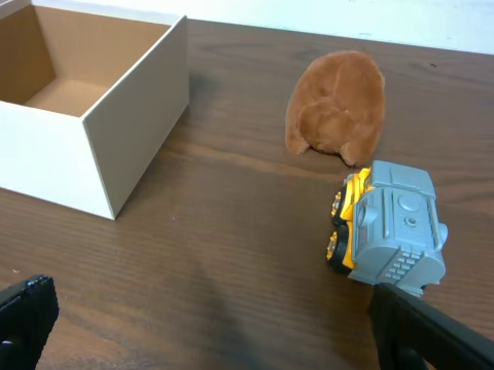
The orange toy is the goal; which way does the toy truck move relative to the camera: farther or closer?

farther

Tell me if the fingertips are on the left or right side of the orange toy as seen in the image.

left

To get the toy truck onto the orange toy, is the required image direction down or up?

up

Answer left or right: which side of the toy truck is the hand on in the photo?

left

